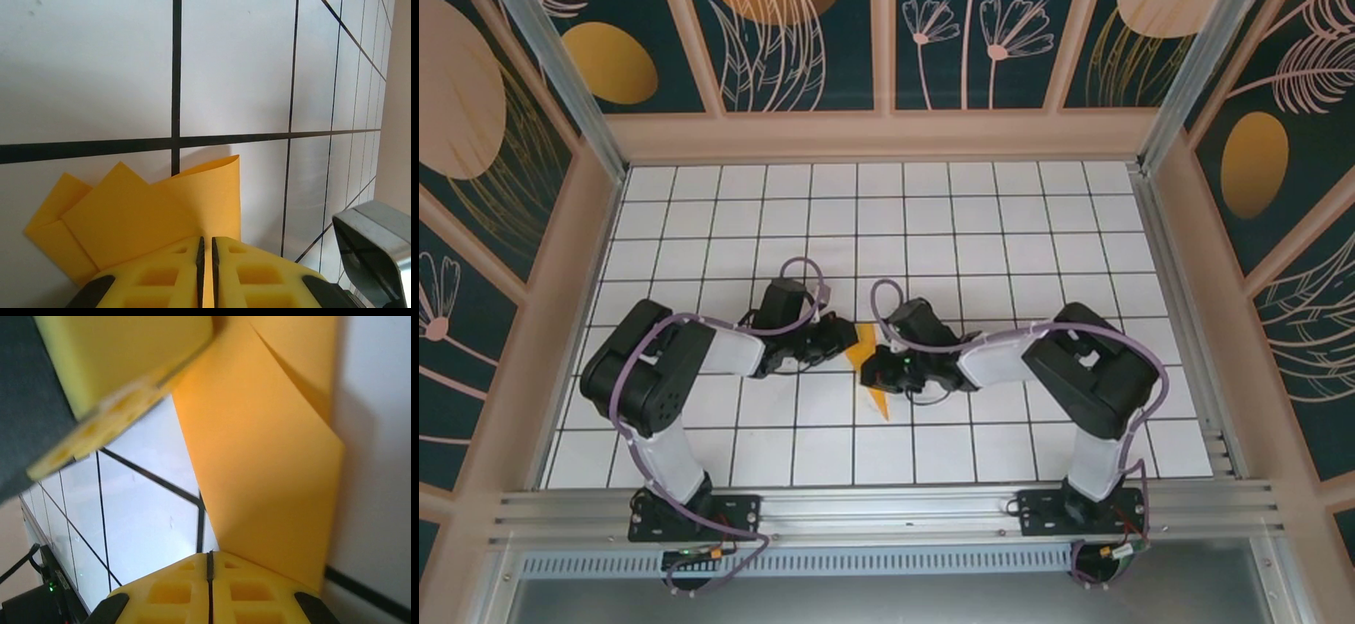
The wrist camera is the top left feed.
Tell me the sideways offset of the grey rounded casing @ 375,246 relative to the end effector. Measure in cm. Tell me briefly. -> 6.7 cm right to line up with the grey rounded casing @ 375,246.
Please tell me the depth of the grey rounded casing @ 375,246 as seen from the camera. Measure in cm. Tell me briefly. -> Estimated at 10.0 cm.
